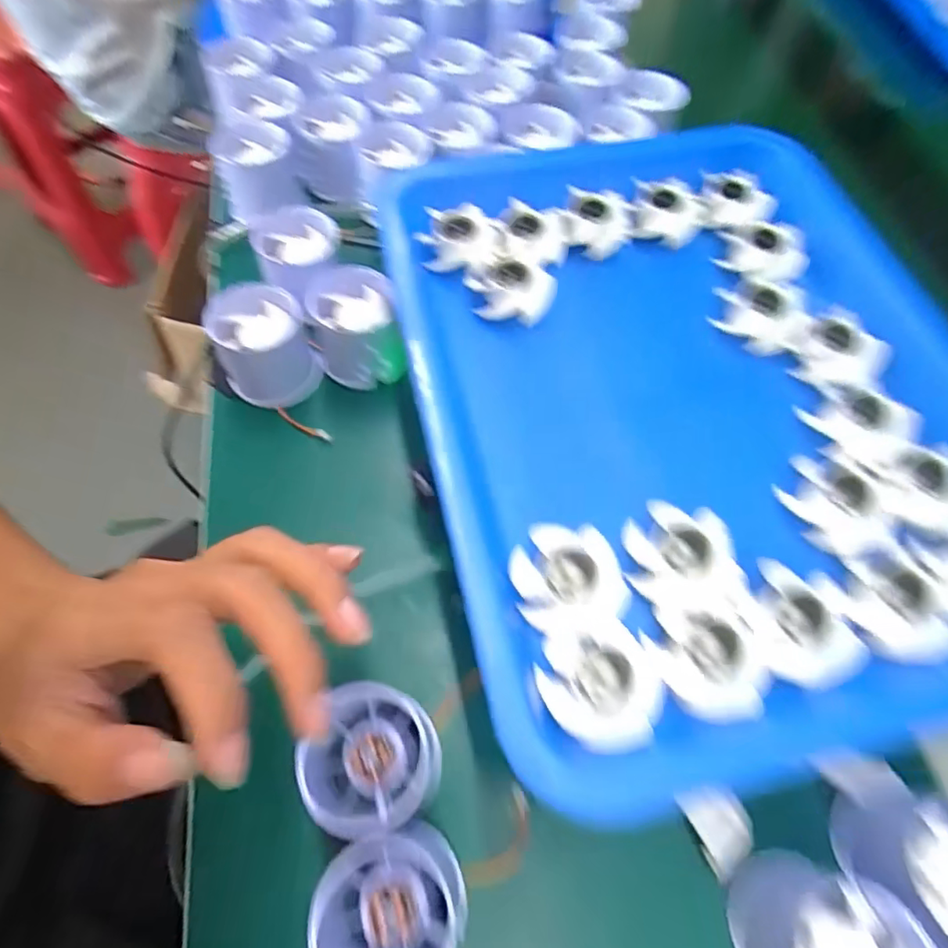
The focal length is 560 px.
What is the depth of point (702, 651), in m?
0.217
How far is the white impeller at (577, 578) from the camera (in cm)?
23.1
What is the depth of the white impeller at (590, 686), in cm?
21.4
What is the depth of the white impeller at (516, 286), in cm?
30.8
